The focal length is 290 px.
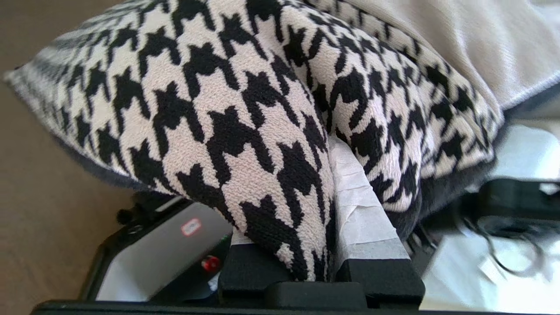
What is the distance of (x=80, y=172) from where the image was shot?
59.6 centimetres

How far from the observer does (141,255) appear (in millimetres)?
440

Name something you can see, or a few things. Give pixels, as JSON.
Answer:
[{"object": "fabric", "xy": [218, 109]}]

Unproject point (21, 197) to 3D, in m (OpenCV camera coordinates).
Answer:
(-0.488, 0.067, 0.533)

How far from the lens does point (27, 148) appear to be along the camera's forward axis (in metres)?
0.536

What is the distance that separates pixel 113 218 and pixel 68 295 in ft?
0.558

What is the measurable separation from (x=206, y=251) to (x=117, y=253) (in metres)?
0.153

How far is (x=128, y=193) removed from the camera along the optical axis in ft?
2.163

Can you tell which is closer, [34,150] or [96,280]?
[96,280]

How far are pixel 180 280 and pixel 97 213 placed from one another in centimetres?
27.5

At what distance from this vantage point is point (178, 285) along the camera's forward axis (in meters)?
0.490

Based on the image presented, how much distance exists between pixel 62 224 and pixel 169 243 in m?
0.279

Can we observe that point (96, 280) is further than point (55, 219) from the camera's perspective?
No

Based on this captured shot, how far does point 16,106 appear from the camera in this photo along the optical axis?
52.7 centimetres

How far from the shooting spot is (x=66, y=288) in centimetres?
58.2

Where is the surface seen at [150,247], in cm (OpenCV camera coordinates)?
(-20.6, 13.5, 44.9)

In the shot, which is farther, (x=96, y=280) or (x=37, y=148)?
(x=37, y=148)

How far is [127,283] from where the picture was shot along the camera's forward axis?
0.428 metres
